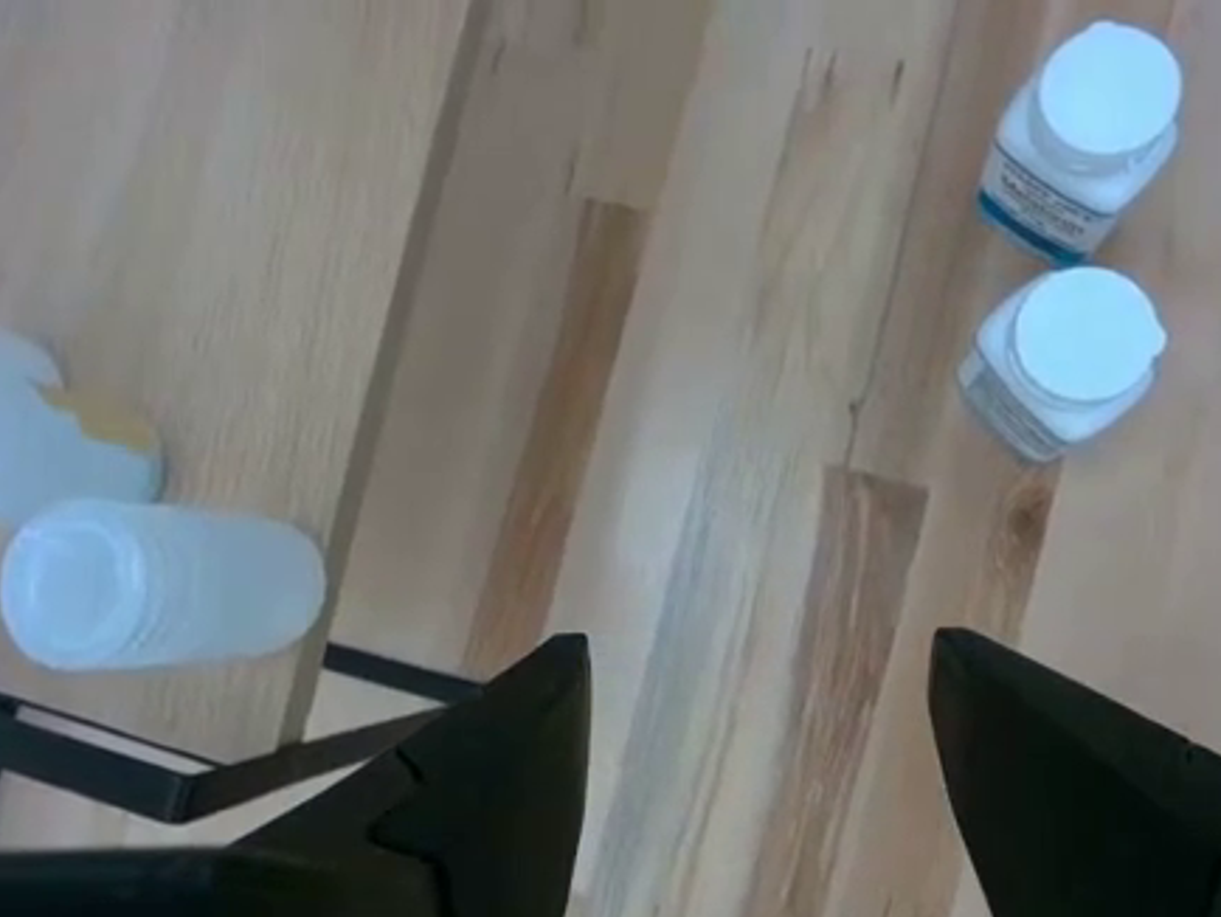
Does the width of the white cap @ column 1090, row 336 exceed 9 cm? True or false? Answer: false
